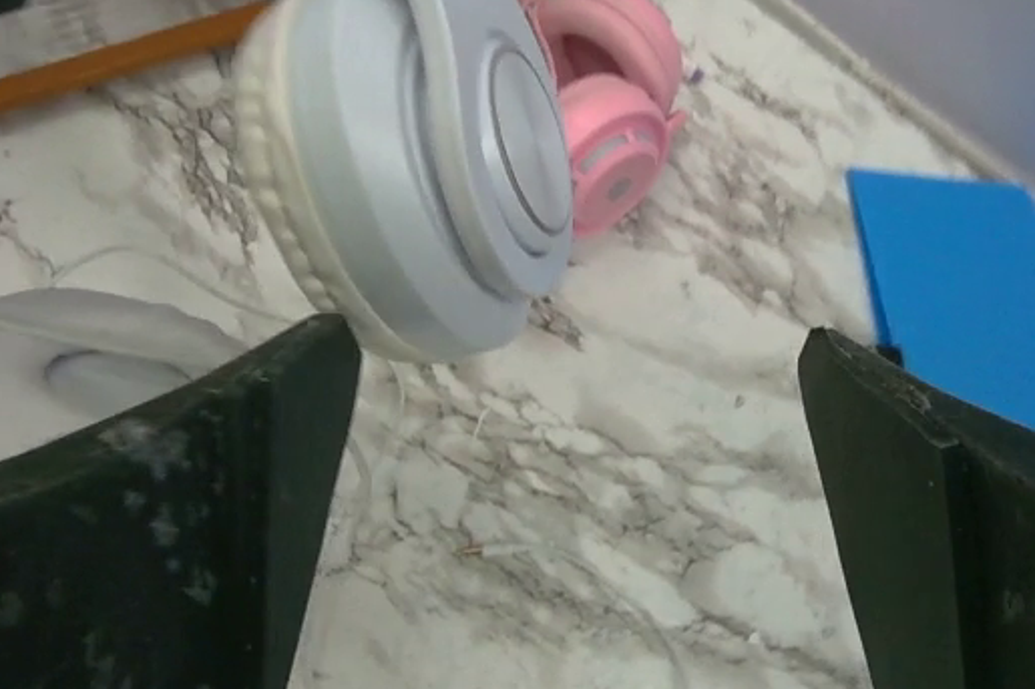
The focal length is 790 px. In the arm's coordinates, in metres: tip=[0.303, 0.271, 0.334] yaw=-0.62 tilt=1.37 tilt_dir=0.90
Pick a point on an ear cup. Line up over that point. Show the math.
Ear cup: pixel (386, 159)
Going straight down, the gripper lands at: (461, 556)
Error right in the image ~ -0.037 m
Error up in the image ~ 0.028 m
Image right, in the arm's axes = (cos(yaw), sin(yaw)) = (cos(-0.62), sin(-0.62)) = (0.814, -0.581)
Image up, in the arm's axes = (-sin(yaw), cos(yaw)) = (0.581, 0.814)
Move = error right * image right + error up * image up = -0.037 * (0.814, -0.581) + 0.028 * (0.581, 0.814) = (-0.014, 0.044) m
New position = tip + move = (0.303, 0.271) + (-0.014, 0.044) = (0.289, 0.315) m
Length of the move = sqrt((-0.014)**2 + 0.044**2) = 0.046 m
Lined up before the move (within 0.02 m)? 0.046 >= 0.02, so no
